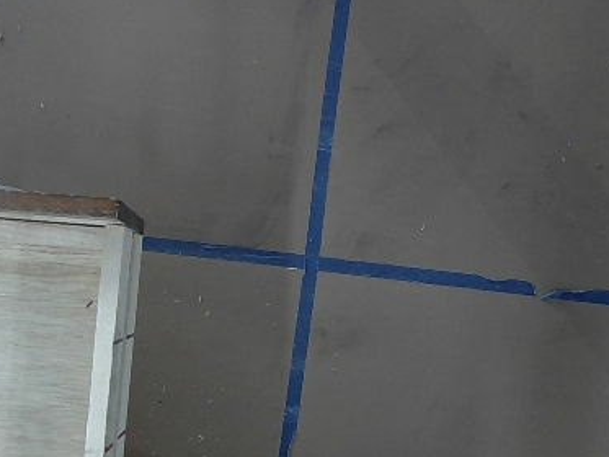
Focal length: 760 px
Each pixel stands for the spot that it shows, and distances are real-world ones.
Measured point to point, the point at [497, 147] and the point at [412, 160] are 5.7 cm apart.
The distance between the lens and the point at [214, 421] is 51.5 cm.
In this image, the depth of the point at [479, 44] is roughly 52.1 cm.
